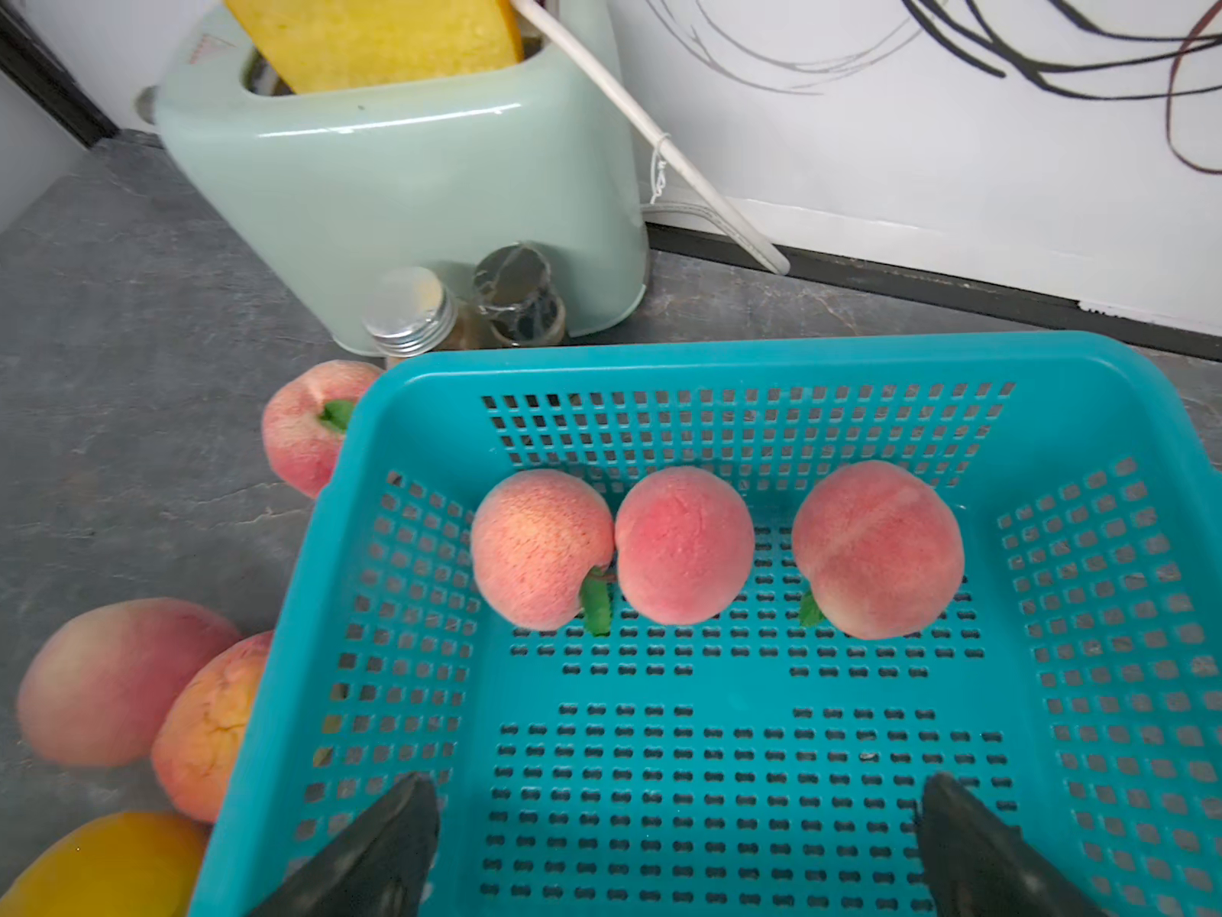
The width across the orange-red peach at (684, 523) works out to 6 cm.
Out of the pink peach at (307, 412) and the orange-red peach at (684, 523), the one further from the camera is the pink peach.
